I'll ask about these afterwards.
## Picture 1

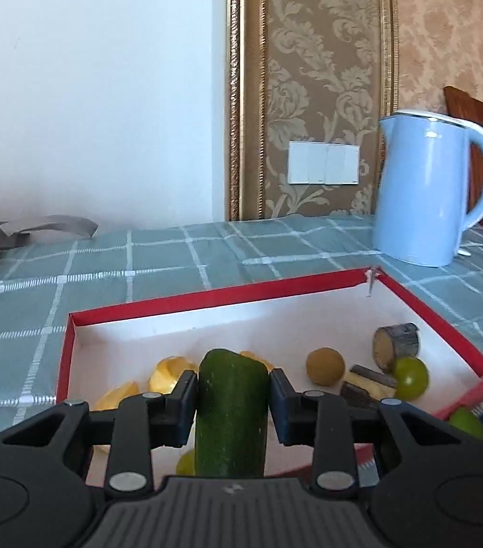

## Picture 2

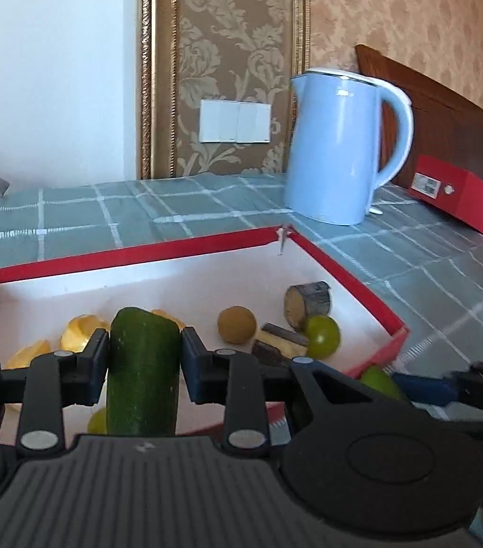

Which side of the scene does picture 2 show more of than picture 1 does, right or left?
right

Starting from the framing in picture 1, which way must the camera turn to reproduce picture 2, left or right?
right

